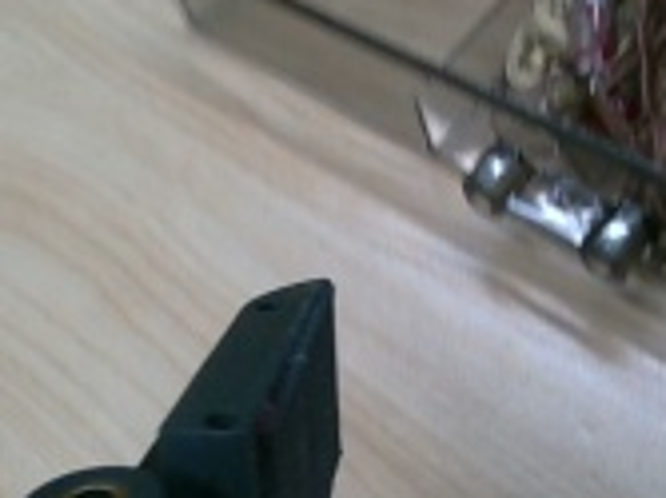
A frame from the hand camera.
How far away does the small metal handle @ (548, 205) sit from the point where this was shot? In millimeters, please. Leave out the unit. 153
Depth estimate for the point at (277, 89), please. In millimeters, please. Leave out the unit. 204
distance camera the point at (173, 181)
In millimeters, please. Leave out the unit. 197
please estimate depth for the point at (392, 476)
In millimeters, please. Leave out the unit. 146
In this picture, how far from the camera is the point at (161, 45)? In millimeters, please. Leave out the unit. 223
If you measured from the camera, would the point at (169, 300) or the point at (81, 109) be closer? point at (169, 300)
What is the distance between the point at (277, 89) and the point at (161, 45), measured point to point? In millimeters, please. Leave out the unit. 37
